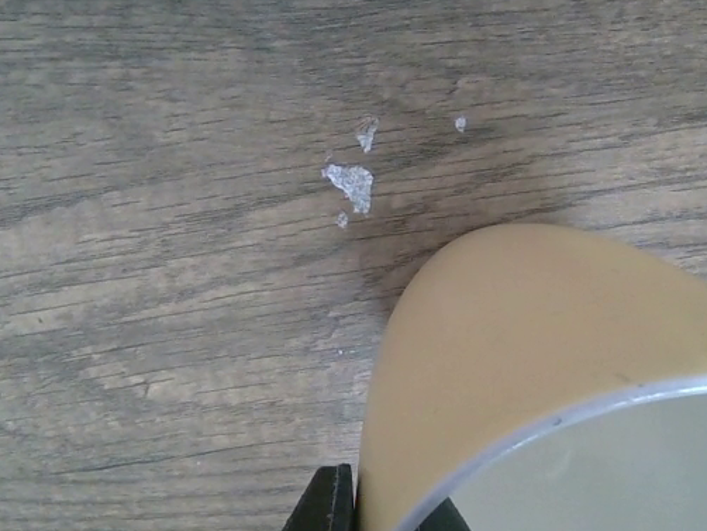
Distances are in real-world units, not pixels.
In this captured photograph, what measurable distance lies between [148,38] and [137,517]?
15.1 centimetres

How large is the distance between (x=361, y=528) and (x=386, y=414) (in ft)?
0.07

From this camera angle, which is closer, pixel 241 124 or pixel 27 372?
pixel 241 124

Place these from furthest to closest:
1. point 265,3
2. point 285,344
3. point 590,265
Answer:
point 285,344 → point 265,3 → point 590,265

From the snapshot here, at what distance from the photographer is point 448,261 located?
0.460ft

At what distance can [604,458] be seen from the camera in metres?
0.13

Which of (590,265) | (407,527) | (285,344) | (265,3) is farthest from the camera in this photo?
(285,344)

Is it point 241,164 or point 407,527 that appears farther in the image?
point 241,164

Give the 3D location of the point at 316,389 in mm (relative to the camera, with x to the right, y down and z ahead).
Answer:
(-12, 39, 171)

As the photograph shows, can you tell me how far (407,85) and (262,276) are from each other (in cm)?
6.5

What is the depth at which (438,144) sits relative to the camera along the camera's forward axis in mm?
148

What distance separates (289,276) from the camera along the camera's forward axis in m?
0.16

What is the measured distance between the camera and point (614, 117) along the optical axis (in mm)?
146

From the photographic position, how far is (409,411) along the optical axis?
0.291 feet

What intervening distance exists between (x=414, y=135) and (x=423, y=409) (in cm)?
8.4

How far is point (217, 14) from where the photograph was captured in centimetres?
13.7

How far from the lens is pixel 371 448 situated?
94 mm

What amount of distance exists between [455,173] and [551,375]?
87 millimetres

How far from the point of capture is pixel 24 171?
0.15 metres

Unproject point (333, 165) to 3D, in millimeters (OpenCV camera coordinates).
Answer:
(-5, -26, 149)

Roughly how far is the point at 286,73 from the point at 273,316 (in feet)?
0.22

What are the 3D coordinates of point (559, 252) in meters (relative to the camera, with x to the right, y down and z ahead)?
(0.044, -0.003, 0.117)
